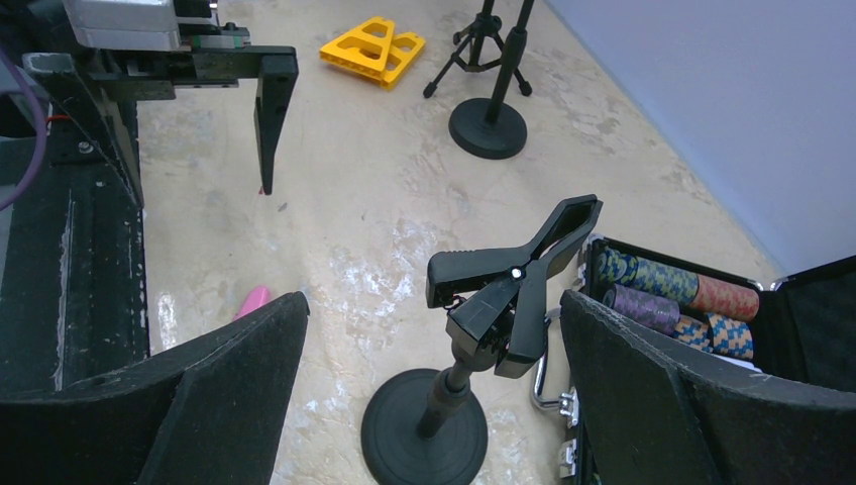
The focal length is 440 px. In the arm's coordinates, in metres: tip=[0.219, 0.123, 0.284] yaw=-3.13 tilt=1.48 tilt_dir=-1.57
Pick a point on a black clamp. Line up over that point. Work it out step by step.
Black clamp: pixel (495, 323)
Spot straight below the gripper: (384, 479)
Gap right in the picture ≈ 0.023 m
Gap up in the picture ≈ 0.004 m
Picture right, in the arm's axes = (cos(yaw), sin(yaw)) = (cos(-3.13), sin(-3.13)) = (-1.000, -0.012)
Picture up, in the arm's axes = (-sin(yaw), cos(yaw)) = (0.012, -1.000)
Move = gap right × picture right + gap up × picture up = 0.023 × (-1.000, -0.012) + 0.004 × (0.012, -1.000) = (-0.023, -0.004) m
New position = tip + move = (0.219, 0.123) + (-0.023, -0.004) = (0.196, 0.119) m
Distance to move = √((-0.023)² + (-0.004)²) = 0.023 m
Lined up to begin with (within 0.02 m)? 0.023 ≥ 0.02, so no
